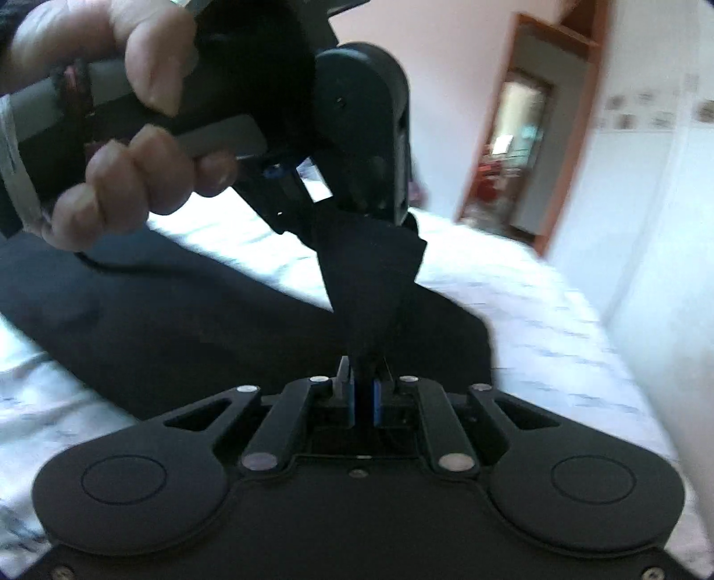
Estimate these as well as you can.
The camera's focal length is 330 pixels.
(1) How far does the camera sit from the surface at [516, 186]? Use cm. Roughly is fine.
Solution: About 377cm
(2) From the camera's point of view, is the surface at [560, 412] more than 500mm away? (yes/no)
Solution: No
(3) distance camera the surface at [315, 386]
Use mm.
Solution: About 98mm
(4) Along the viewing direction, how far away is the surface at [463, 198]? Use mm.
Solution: About 2507mm
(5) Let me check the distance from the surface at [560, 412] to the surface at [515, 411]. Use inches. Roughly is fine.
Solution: About 10in
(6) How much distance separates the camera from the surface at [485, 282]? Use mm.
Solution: About 514mm
